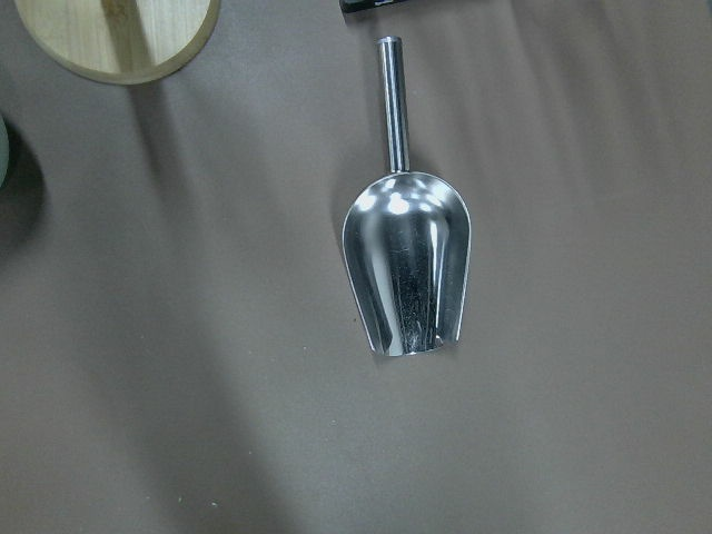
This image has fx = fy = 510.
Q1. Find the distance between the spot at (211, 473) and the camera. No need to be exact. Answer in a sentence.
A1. That's 40 cm.

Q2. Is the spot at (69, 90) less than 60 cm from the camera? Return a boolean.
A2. True

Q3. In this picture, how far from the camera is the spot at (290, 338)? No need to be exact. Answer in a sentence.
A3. I'd estimate 41 cm.

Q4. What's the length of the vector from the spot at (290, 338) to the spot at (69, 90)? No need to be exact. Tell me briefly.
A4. 25 cm or so.

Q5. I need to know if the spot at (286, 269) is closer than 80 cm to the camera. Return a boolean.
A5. True

